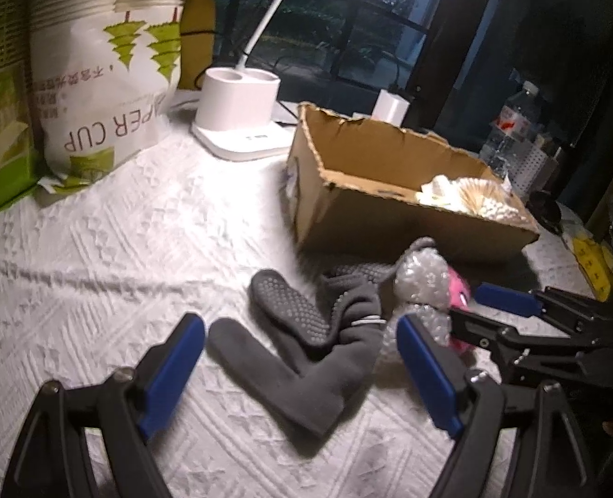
<question>What's the distance to the sock seen at x=300, y=380 from the camera position? Roughly is fine. Reply in plain English.</question>
<answer>I'd say 13 cm.</answer>
<question>Looking at this photo, what's the depth of the surface at x=194, y=448? Roughly is fine. Reply in plain English.</question>
<answer>About 10 cm from the camera.</answer>
<question>how far away is the surface at x=428, y=249 from the sock seen at x=300, y=380
Roughly is fine. Reply in plain English.</question>
<answer>11 cm</answer>
